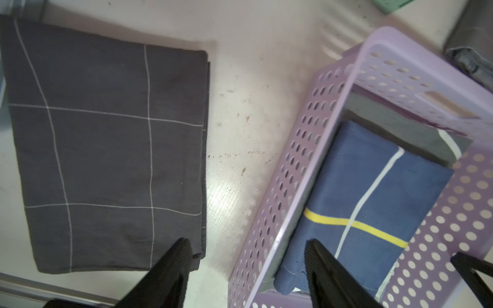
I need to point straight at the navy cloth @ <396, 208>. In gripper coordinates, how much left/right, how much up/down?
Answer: 18.8 centimeters right; 6.9 centimeters down
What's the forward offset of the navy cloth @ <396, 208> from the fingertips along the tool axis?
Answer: 10.0 centimeters
